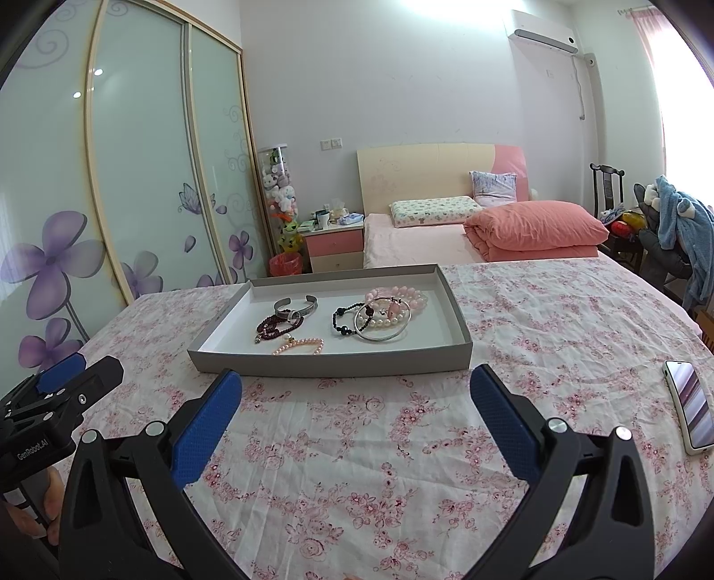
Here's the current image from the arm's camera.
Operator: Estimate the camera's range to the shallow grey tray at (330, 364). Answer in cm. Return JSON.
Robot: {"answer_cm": 26.7}
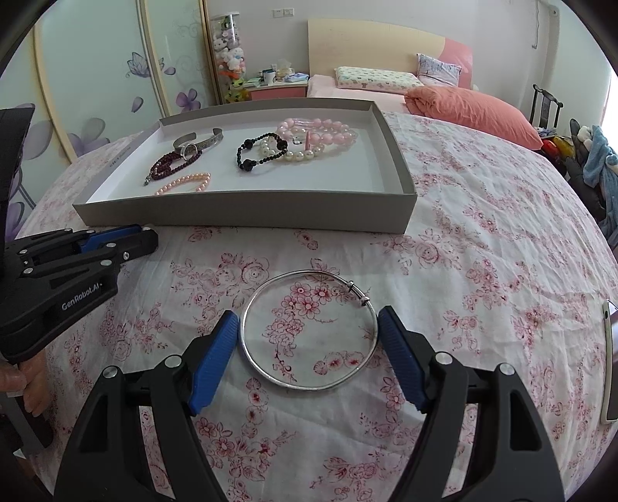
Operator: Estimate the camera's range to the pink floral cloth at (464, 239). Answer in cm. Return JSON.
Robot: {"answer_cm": 15.3}
